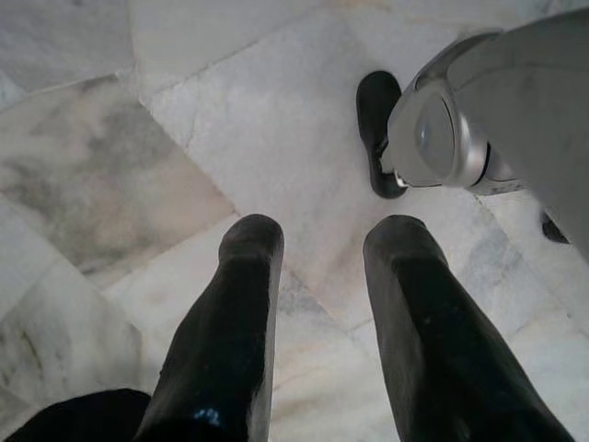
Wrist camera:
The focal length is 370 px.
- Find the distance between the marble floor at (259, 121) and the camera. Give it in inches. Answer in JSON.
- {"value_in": 22}
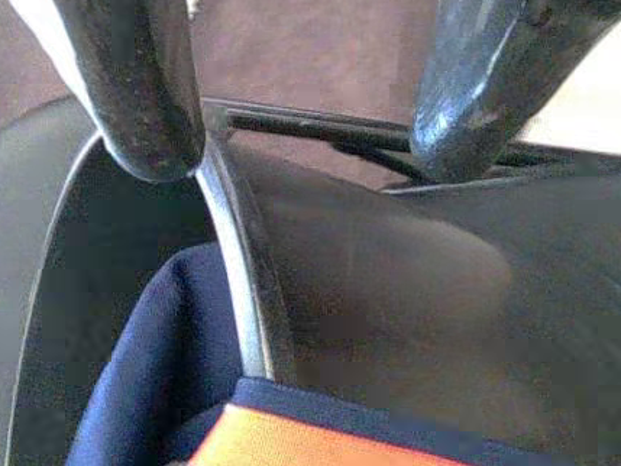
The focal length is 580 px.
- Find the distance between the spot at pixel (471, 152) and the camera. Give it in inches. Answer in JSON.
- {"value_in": 4}
